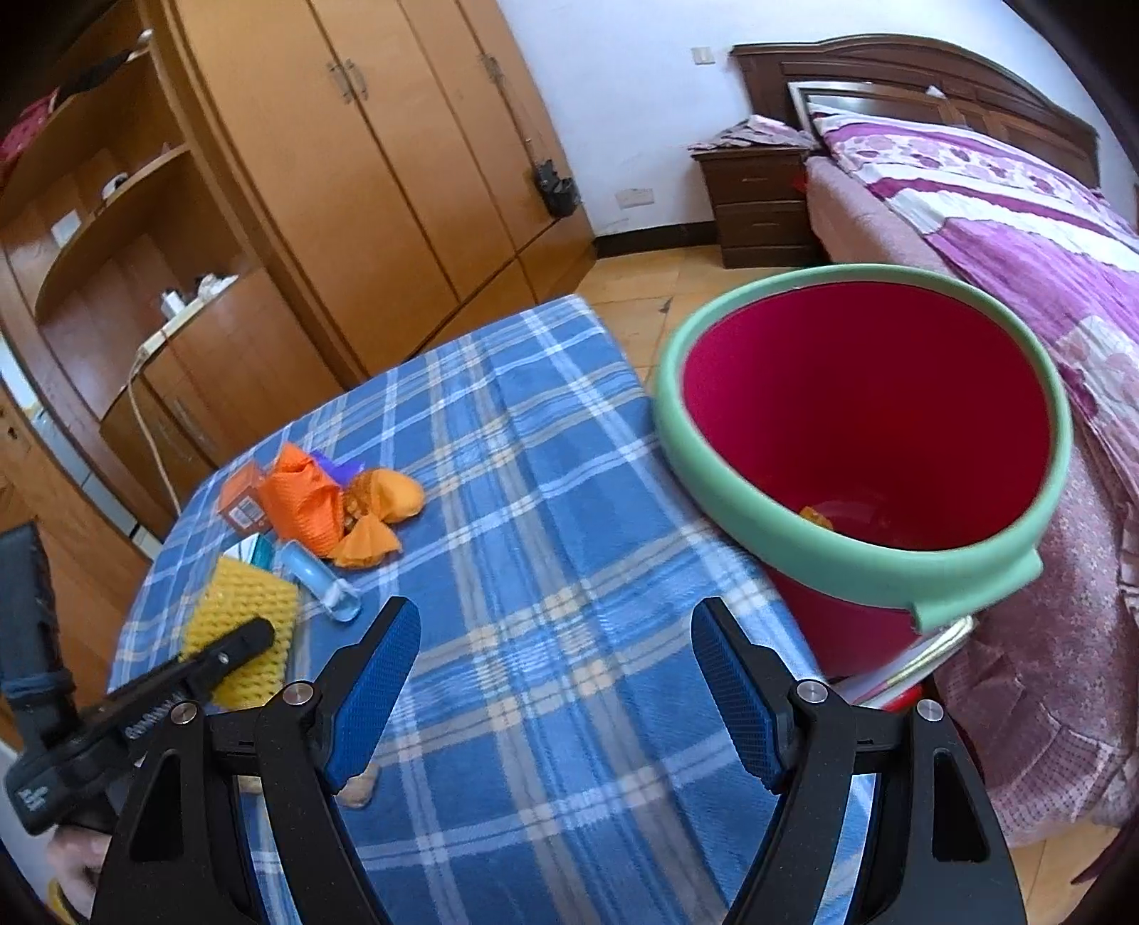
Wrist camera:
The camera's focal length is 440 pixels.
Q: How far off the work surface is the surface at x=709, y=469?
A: 1.0 inches
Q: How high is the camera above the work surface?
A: 6.3 inches
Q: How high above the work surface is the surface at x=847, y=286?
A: 0.7 inches
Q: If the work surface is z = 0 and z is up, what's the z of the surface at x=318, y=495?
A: 1.5 inches
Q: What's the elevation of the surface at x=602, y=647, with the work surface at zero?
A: 0.0 inches
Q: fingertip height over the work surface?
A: 1.8 inches
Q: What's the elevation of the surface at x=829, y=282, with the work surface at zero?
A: 0.8 inches
